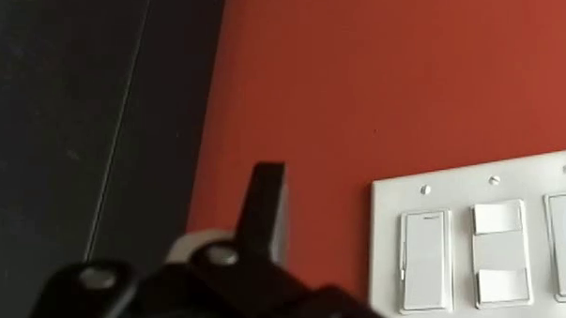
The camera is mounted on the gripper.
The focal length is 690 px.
1. Report the depth value at the spot at (3,155). Answer in mm. Leave out the unit.
368
2. How far is the wall plate at (532,177) from me, looking through this camera? Answer in mm. Leave out the unit.
411
3. What distance separates the spot at (74,134) from the spot at (334,196)? Answer in mm. Leave out the unit.
172
4. What is the direct line distance between the wall plate at (532,177) and the spot at (349,116)? Answer in mm. Leave out the unit.
140
